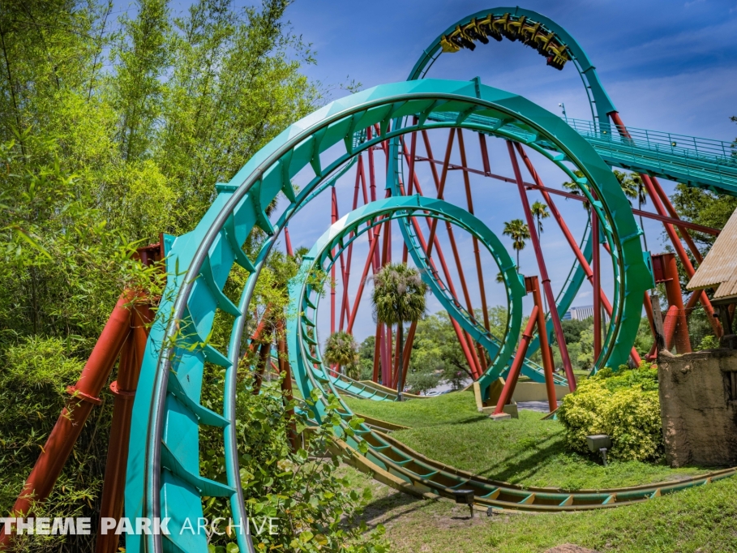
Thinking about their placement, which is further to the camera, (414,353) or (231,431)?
(414,353)

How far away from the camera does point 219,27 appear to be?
5946 mm

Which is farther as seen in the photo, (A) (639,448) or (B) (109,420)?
(A) (639,448)

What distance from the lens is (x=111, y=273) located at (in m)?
3.07

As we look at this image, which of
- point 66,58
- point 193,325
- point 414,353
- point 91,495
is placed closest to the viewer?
point 193,325

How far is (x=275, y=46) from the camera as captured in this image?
5860 millimetres

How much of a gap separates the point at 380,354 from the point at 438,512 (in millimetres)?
15638

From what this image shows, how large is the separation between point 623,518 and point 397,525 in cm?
328

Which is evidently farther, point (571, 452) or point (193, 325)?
point (571, 452)

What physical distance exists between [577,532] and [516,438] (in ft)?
16.3

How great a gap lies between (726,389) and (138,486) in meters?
7.10

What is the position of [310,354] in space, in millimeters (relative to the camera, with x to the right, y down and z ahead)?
(-1246, 1674, 12520)

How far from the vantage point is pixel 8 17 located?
4221 mm

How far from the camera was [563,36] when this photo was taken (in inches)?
619

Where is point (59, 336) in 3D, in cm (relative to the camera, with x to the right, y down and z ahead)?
(-219, 43, 419)

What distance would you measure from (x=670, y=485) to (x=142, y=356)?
20.2 ft

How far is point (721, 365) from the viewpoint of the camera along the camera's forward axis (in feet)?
23.9

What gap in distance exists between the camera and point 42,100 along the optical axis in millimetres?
4520

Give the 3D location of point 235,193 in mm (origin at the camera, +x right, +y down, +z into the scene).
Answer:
(-847, -530, 3741)

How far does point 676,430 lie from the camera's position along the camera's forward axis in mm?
7661

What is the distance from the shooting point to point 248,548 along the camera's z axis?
3.17 metres

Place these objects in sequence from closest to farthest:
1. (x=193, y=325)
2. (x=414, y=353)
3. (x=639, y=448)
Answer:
(x=193, y=325) < (x=639, y=448) < (x=414, y=353)

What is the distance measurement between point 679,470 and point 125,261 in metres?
7.35
